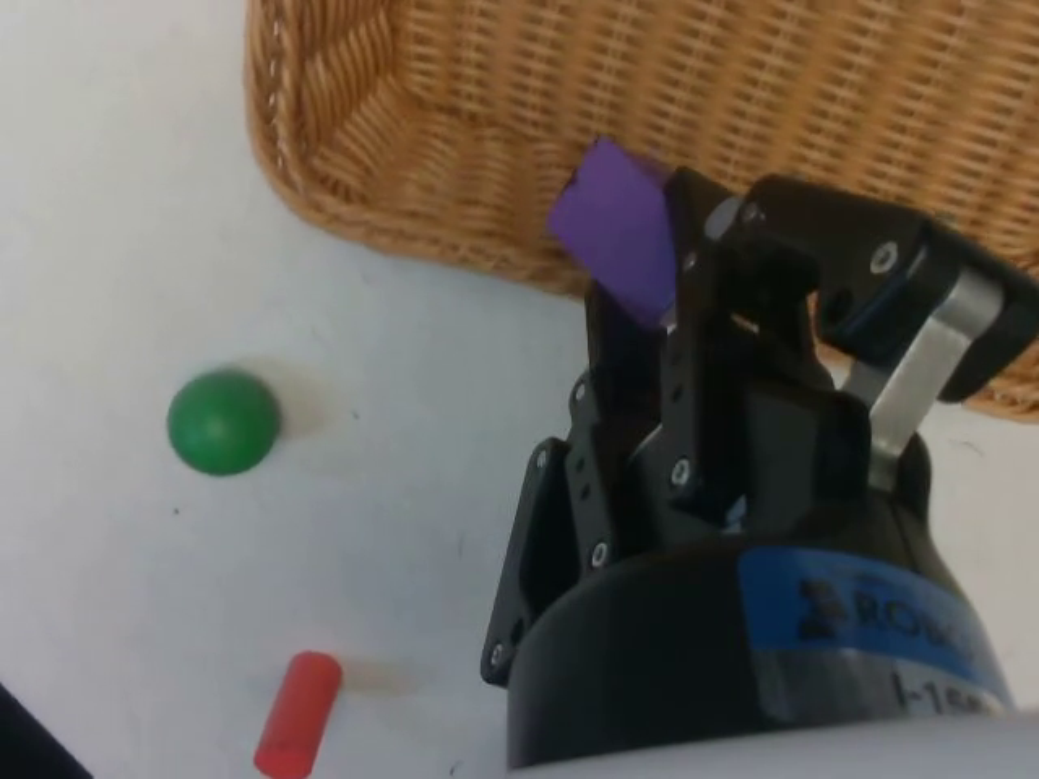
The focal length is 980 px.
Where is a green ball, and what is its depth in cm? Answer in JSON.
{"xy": [224, 417], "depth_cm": 40.0}
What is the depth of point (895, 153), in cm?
32.9
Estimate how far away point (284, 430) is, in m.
0.440
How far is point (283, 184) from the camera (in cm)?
30.2
